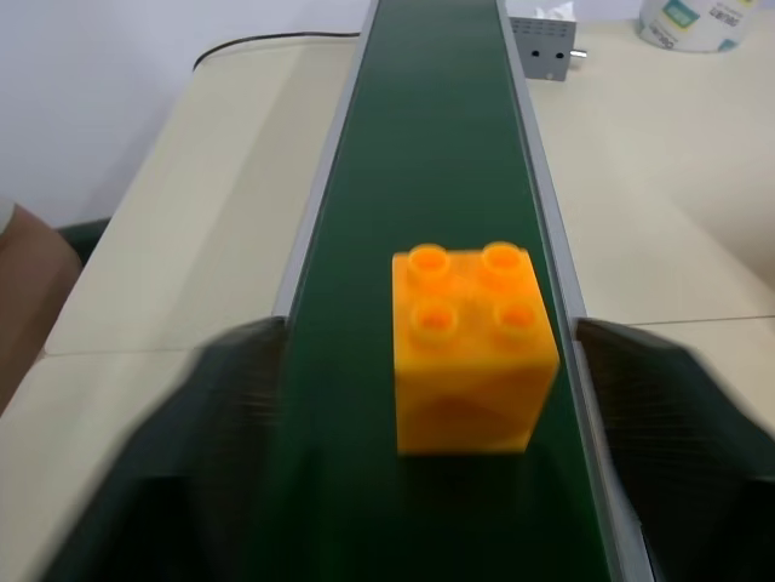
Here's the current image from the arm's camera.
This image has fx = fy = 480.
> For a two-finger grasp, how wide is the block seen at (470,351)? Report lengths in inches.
Around 1 inch, I'd say.
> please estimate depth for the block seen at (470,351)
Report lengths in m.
Looks like 0.09 meters.
